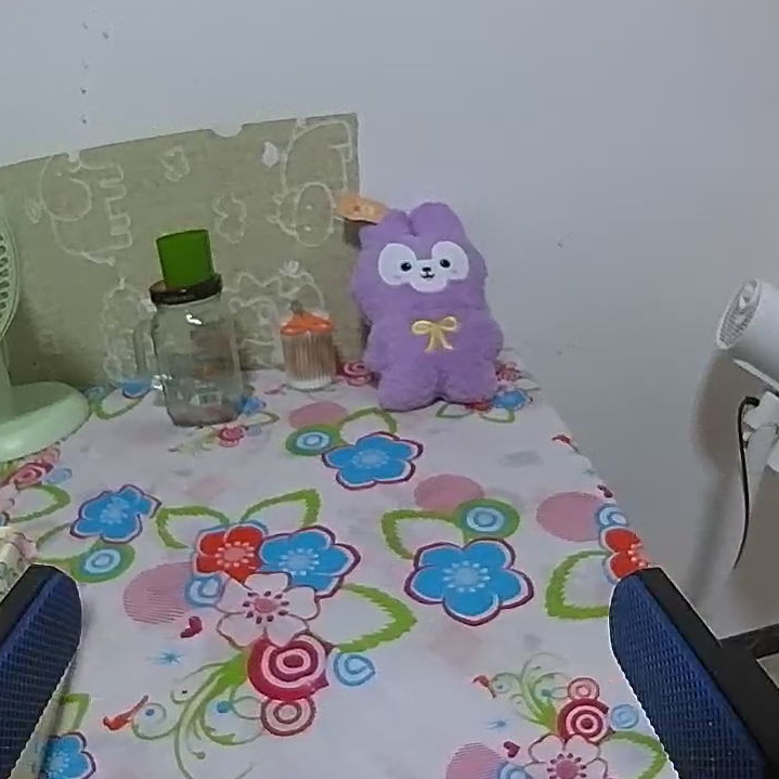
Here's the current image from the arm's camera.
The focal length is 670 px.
### If the arm on the image's right takes whichever of the two is further right, which does it take, the purple plush rabbit located at <417, 282> or the green lid located at <183, 251>?
the purple plush rabbit

### If I poke the green lid located at <183, 251> on its left side, will it slide toward the centre of the photo?
yes

